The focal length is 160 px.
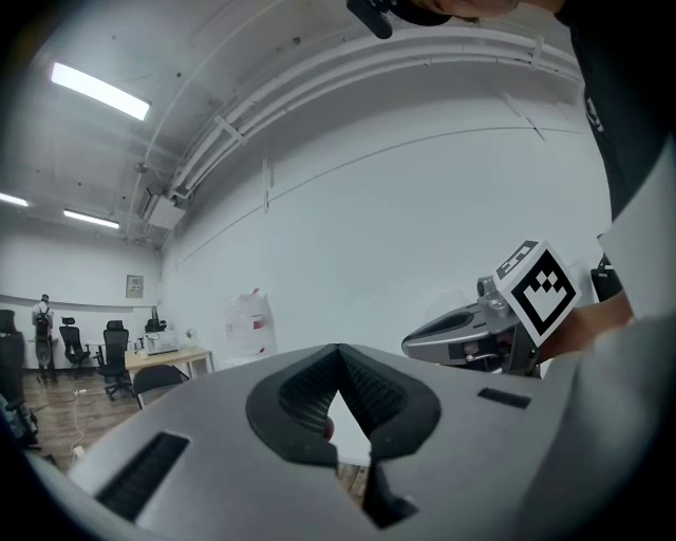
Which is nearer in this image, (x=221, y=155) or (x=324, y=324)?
(x=324, y=324)

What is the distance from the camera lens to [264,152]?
1.528 m

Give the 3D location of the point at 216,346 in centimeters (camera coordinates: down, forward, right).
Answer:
(93.6, 150.8, -143.1)

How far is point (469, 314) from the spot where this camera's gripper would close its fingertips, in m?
0.159

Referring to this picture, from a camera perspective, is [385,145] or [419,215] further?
[385,145]

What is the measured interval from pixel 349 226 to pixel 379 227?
199 millimetres

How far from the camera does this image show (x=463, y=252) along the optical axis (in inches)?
28.76

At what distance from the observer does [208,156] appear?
1228 mm

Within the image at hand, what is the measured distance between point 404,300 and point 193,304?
2685 millimetres

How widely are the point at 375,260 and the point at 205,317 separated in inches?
84.93

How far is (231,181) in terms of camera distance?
5.698 feet

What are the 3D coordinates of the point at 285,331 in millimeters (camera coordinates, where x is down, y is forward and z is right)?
(483, 1122, -385)

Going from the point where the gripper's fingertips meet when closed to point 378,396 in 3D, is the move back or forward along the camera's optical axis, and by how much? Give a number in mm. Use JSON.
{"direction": "back", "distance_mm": 48}

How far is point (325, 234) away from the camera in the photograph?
3.530 feet

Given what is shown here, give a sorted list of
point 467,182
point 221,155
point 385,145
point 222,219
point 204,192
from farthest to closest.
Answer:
1. point 204,192
2. point 222,219
3. point 221,155
4. point 385,145
5. point 467,182

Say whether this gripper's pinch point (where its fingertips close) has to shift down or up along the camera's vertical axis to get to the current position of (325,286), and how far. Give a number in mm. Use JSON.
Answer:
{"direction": "down", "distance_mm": 75}

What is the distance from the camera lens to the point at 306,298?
42.49 inches

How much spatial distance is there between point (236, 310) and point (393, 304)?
105.1cm

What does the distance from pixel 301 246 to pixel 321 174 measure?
0.597 m

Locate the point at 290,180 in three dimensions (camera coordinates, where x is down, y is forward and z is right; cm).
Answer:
(-76.9, 127.4, -40.3)

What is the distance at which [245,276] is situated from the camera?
1.371 m

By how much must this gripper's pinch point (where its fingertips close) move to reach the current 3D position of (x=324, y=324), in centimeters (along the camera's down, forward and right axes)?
(32.4, 89.2, -8.6)

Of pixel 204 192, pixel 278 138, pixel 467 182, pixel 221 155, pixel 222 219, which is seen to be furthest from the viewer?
pixel 204 192

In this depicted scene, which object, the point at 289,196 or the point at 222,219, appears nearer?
the point at 289,196

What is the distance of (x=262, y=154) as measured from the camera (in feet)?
5.042

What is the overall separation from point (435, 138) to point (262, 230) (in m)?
1.564

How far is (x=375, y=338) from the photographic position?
86.5cm
